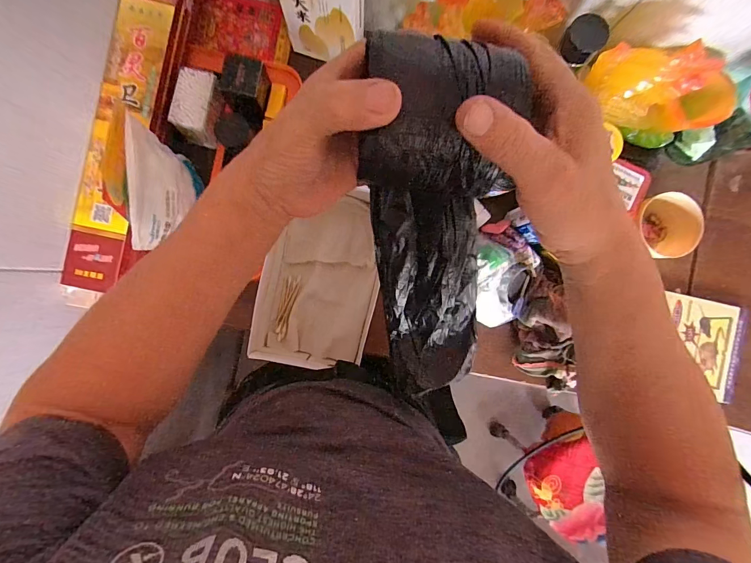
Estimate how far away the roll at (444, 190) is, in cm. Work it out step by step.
Opposite edges: (451, 38), (424, 394)
Actual size ≈ 29.3 cm
Size in pixels = √((451 - 424)² + (394 - 38)²) = 357 px
Focal length ≈ 360 px
Depth = focal length · actual size / size in pixels = 360 · 29.3 / 357 = 29.5 cm
